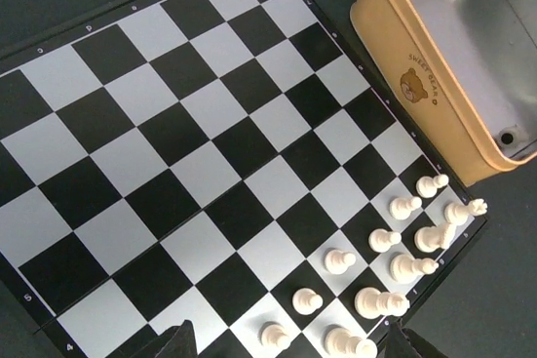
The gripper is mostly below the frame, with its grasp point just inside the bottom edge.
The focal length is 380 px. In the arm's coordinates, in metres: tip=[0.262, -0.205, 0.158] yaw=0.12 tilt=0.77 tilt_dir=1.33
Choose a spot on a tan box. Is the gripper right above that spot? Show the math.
Tan box: pixel (490, 61)
Where the gripper would land: (218, 329)
Offset right in the image ≈ 0.237 m
Offset up in the image ≈ 0.238 m
Image right, in the arm's axes = (cos(yaw), sin(yaw)) = (cos(0.12), sin(0.12)) = (0.993, 0.120)
Image up, in the arm's axes = (-sin(yaw), cos(yaw)) = (-0.120, 0.993)
Move = offset right × image right + offset up × image up = 0.237 × (0.993, 0.120) + 0.238 × (-0.120, 0.993) = (0.207, 0.265) m
Target = tip + move = (0.262, -0.205) + (0.207, 0.265) = (0.469, 0.060) m
Length of the move = √(0.207² + 0.265²) = 0.336 m
Lined up (within 0.02 m)? 0.336 ≥ 0.02, so no
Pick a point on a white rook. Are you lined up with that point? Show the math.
White rook: pixel (373, 304)
Where the gripper would land: (218, 329)
Offset right in the image ≈ 0.091 m
Offset up in the image ≈ 0.015 m
Image right, in the arm's axes = (cos(yaw), sin(yaw)) = (cos(0.12), sin(0.12)) = (0.993, 0.120)
Image up, in the arm's axes = (-sin(yaw), cos(yaw)) = (-0.120, 0.993)
Move = offset right × image right + offset up × image up = 0.091 × (0.993, 0.120) + 0.015 × (-0.120, 0.993) = (0.089, 0.026) m
Target = tip + move = (0.262, -0.205) + (0.089, 0.026) = (0.351, -0.179) m
Length of the move = √(0.089² + 0.026²) = 0.093 m
Lined up (within 0.02 m)? 0.093 ≥ 0.02, so no
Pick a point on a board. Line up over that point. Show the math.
Board: pixel (181, 149)
Where the gripper would land: (218, 329)
Offset right in the image ≈ -0.030 m
Offset up in the image ≈ 0.105 m
Image right, in the arm's axes = (cos(yaw), sin(yaw)) = (cos(0.12), sin(0.12)) = (0.993, 0.120)
Image up, in the arm's axes = (-sin(yaw), cos(yaw)) = (-0.120, 0.993)
Move = offset right × image right + offset up × image up = -0.030 × (0.993, 0.120) + 0.105 × (-0.120, 0.993) = (-0.042, 0.101) m
Target = tip + move = (0.262, -0.205) + (-0.042, 0.101) = (0.220, -0.104) m
Length of the move = √((-0.042)² + 0.101²) = 0.109 m
Lined up before the move (within 0.02 m)? 0.109 ≥ 0.02, so no
